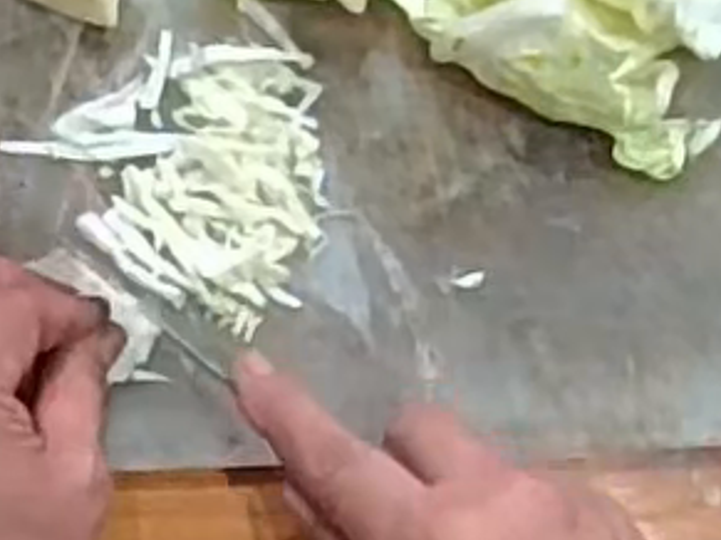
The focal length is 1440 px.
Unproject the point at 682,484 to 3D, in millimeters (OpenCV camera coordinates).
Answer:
(101, 67, 457)

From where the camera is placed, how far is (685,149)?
17.73 inches

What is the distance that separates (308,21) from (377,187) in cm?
5.8

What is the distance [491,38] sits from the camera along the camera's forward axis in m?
0.425

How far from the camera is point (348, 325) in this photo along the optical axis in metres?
0.447

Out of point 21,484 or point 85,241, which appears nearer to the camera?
point 21,484

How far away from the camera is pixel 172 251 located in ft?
1.444

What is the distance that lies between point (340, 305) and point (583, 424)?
0.083 meters

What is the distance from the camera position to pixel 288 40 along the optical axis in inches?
18.12

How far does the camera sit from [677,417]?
447 mm

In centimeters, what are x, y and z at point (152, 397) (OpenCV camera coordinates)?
(-6.4, 3.9, 44.2)

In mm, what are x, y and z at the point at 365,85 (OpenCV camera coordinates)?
(2, -59, 461)

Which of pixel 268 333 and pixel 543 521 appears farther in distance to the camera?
pixel 268 333

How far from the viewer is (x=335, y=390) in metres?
0.449

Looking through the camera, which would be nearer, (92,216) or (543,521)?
(543,521)

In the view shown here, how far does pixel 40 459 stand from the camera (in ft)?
1.207

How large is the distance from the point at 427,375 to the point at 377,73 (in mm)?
98

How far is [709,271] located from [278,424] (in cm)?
15.6

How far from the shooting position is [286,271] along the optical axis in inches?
17.39

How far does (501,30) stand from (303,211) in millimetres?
82

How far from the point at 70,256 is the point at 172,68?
0.069 meters
